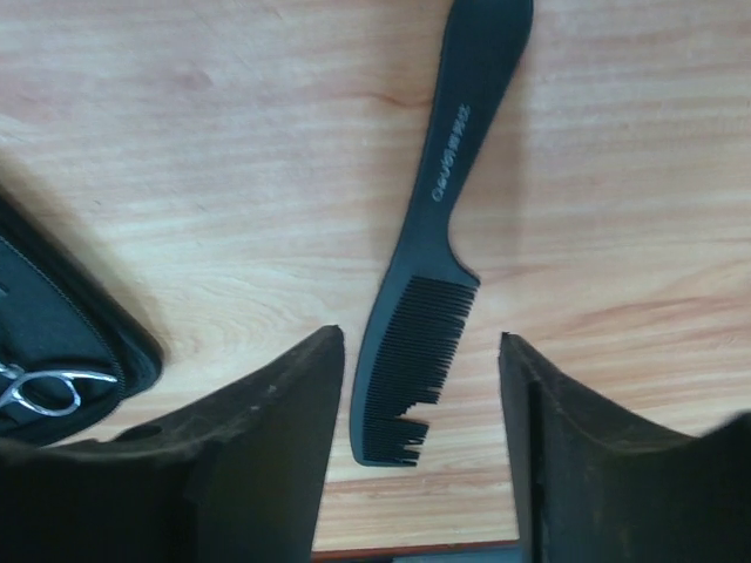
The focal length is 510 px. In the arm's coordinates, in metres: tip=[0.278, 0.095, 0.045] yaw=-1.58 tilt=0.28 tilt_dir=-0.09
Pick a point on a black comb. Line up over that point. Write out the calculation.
Black comb: at (428, 287)
Spot straight below the gripper: (421, 277)
Offset right in the picture ≈ 0.002 m
Offset up in the picture ≈ -0.005 m
Picture right, in the arm's axes = (cos(yaw), sin(yaw)) = (cos(-1.58), sin(-1.58)) = (-0.009, -1.000)
Picture up, in the arm's axes = (-sin(yaw), cos(yaw)) = (1.000, -0.009)
Move = offset right × picture right + offset up × picture up = 0.002 × (-0.009, -1.000) + (-0.005) × (1.000, -0.009) = (-0.005, -0.002) m
New position = tip + move = (0.278, 0.095) + (-0.005, -0.002) = (0.273, 0.093) m
Length of the move = √((-0.005)² + (-0.002)²) = 0.005 m
Already lined up (within 0.02 m)? 0.005 < 0.02, so yes
